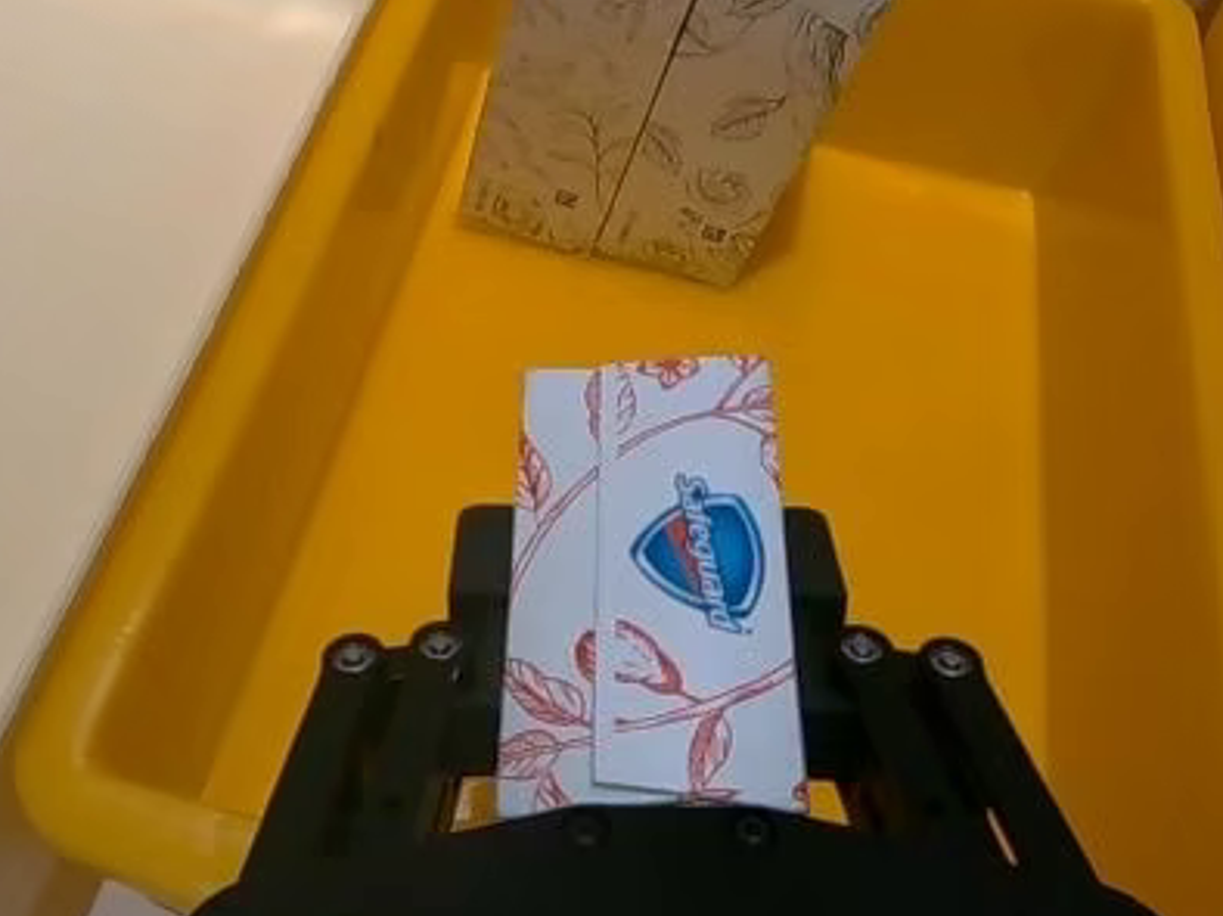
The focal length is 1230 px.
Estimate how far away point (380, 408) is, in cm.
27.7
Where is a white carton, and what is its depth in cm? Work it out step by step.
Pixel: (659, 498)
Edges: (511, 589), (788, 582)
Size in pixels = sqrt((788 - 511)**2 + (589 - 582)**2) = 277 px
Actual size ~ 3.4 cm
Depth = focal length * actual size / size in pixels = 1230 * 3.4 / 277 = 15.1 cm
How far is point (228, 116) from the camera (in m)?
0.33
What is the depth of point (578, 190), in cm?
28.8
